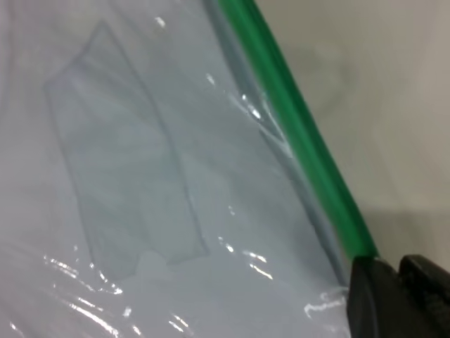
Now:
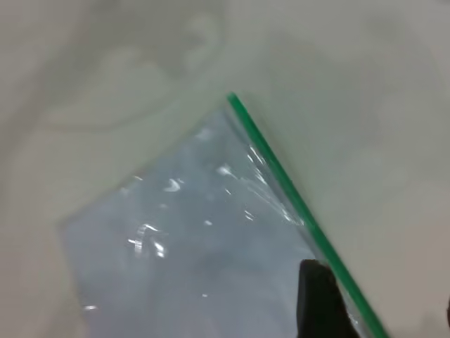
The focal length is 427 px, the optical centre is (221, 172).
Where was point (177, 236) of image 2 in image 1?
[73, 110]
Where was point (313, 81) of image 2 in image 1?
out of view
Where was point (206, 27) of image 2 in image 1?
out of view
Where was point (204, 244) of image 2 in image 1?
[125, 131]
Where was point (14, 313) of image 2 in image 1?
out of view
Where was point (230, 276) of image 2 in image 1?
[171, 196]
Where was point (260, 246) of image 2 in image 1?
[233, 144]
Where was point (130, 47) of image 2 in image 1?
out of view
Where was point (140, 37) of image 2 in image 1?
out of view
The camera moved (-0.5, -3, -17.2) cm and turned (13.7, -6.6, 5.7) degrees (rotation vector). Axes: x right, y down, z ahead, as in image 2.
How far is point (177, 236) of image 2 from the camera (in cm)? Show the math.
In image 1: (73, 110)
Lens distortion: small
Corrected for the turn = (73, 110) rotated by (-13.7, 6.6, -5.7) degrees = (126, 225)
Disparity in x = 126 − 177 = -51 px
Pixels from centre = 126 − 221 = -95 px
Depth = (focal length × move right − pixels from centre × move ahead) / disparity = (427 × (-0.5) − (-95) × (-17.2)) / (-51) = (-213.5 − 1634) / (-51) = -1847.5 / (-51) = 36.2 cm
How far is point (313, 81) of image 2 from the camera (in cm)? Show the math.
In image 1: out of view, so can't triangulate
Depth by eye ≈ 37.4 cm
